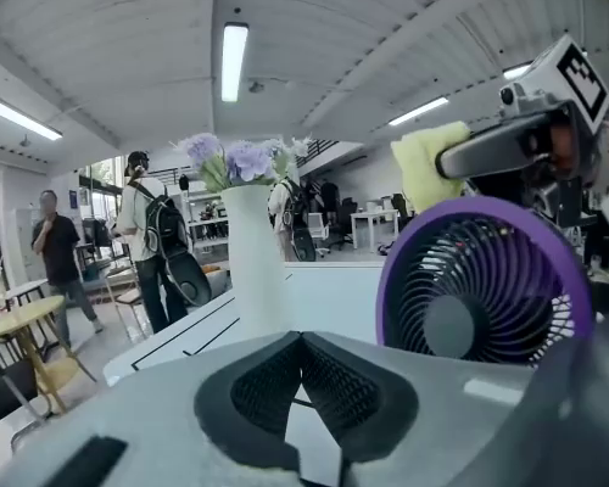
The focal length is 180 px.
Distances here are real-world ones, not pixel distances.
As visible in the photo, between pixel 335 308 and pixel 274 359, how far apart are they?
0.287 m

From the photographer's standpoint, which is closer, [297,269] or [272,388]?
[272,388]

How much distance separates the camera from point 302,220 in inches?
88.28

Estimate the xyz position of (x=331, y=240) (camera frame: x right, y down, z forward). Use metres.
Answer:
(0.632, -0.071, 4.205)

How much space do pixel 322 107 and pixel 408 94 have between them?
1600mm

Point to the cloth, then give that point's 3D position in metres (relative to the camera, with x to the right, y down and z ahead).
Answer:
(424,168), at (0.101, -0.062, 0.132)

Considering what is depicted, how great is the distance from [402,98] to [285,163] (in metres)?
3.891

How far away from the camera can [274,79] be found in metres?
1.939

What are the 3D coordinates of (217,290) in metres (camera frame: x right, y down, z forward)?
(-1.140, 0.621, 2.239)

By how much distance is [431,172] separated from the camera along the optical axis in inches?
5.11

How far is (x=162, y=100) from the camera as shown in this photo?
1750 millimetres

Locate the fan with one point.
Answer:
(484, 300)

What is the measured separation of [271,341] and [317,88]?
11.057 ft

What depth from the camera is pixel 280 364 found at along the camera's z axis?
3.25 inches

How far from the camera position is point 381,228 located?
4.041 meters

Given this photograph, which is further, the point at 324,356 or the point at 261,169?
the point at 261,169

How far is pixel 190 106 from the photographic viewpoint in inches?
82.88

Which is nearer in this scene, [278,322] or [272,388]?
[272,388]

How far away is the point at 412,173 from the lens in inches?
5.57
